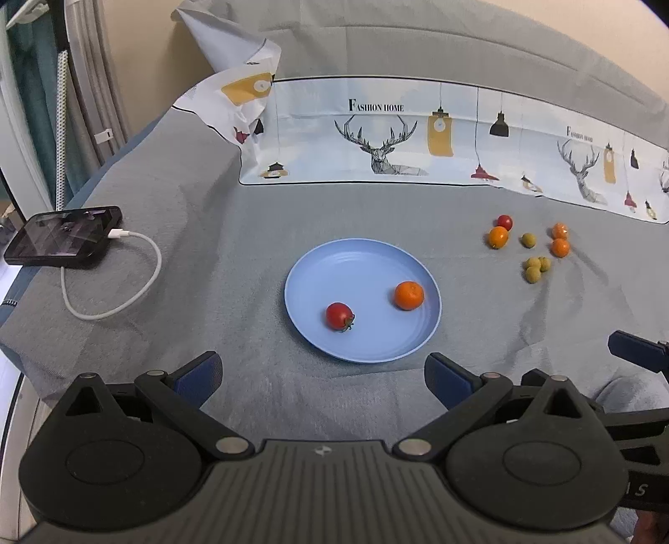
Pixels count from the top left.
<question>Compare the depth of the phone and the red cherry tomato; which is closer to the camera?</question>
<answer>The phone</answer>
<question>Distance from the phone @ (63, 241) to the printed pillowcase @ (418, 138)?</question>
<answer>About 70.5 cm</answer>
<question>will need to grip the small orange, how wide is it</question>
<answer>About 4.1 cm</answer>
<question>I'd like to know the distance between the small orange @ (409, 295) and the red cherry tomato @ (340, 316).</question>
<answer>About 9.2 cm</answer>
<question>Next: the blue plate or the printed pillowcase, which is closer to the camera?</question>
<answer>The blue plate</answer>
